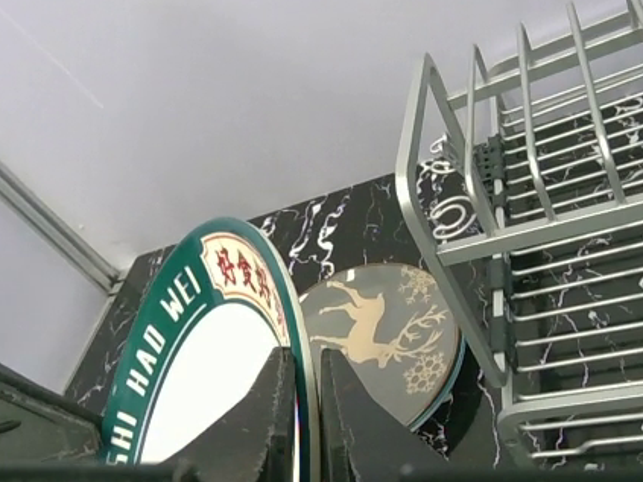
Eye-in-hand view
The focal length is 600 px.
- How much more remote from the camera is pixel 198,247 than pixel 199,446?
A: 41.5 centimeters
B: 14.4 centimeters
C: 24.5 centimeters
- B
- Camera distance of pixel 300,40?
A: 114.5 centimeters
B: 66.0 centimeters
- B
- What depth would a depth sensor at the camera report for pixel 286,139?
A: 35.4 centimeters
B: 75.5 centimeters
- B
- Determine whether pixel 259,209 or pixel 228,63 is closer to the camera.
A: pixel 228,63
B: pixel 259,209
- A
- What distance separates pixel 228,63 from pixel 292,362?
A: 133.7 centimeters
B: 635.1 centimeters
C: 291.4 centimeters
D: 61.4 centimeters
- D
